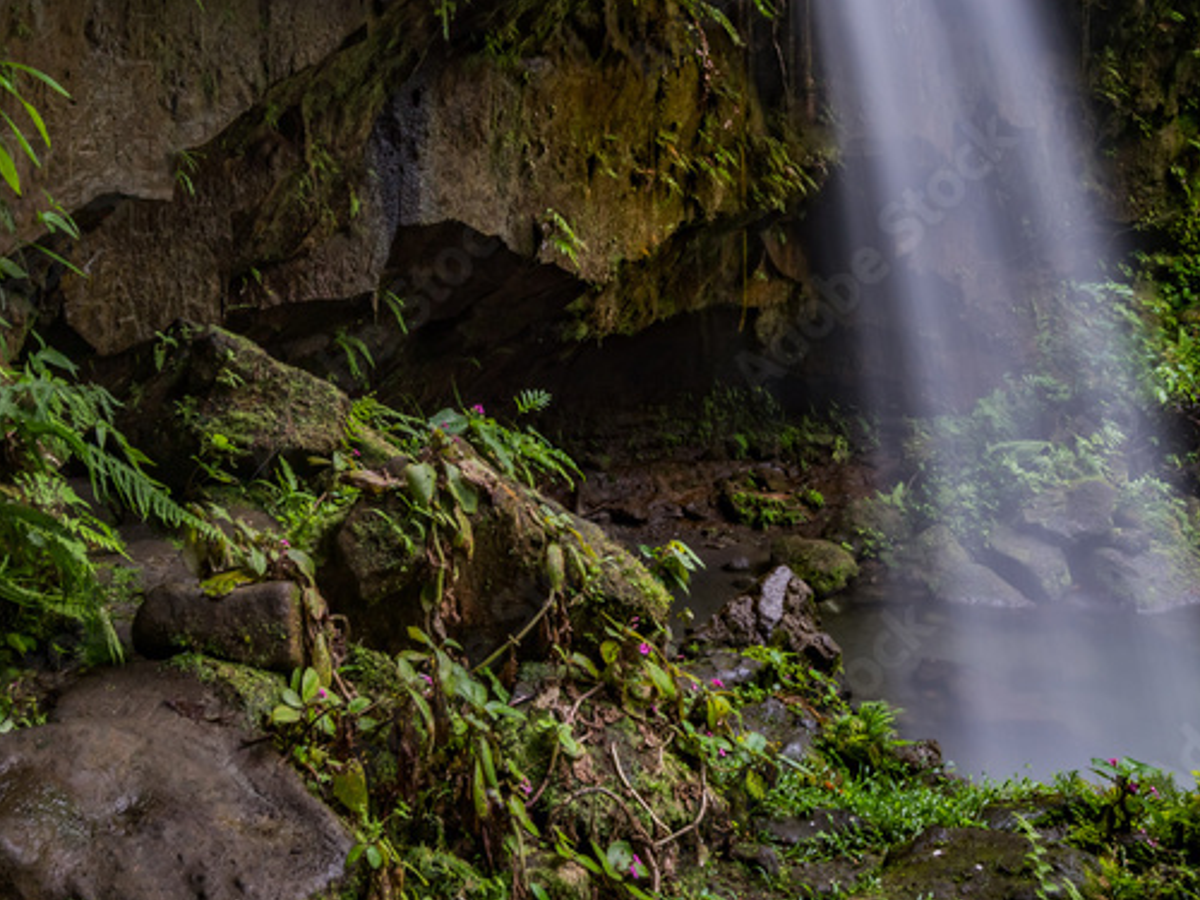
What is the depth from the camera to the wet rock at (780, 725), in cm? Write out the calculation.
Edges: (743, 707), (811, 748)
Actual size across the line of sight ~ 33.6 cm
Apparent size = sqrt((811 - 743)**2 + (748 - 707)**2) = 79 px
Focal length ~ 1010 px
Distance = focal length * actual size / apparent size = 1010 * 33.6 / 79 = 429.6 cm
